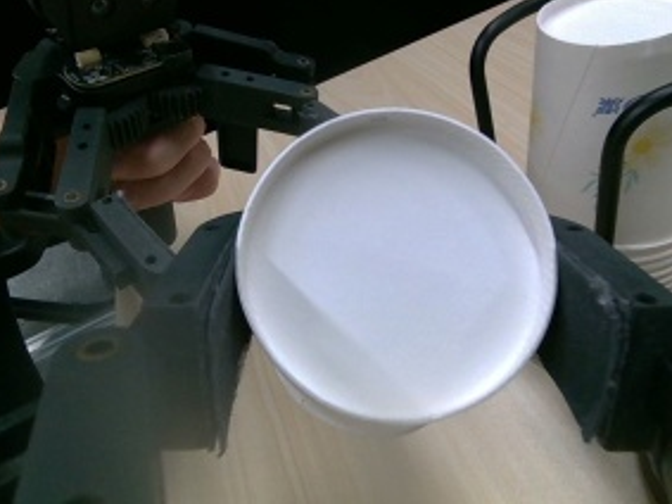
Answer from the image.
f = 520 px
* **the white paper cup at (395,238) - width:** 5.0 centimetres
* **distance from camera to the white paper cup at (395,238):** 8.5 centimetres
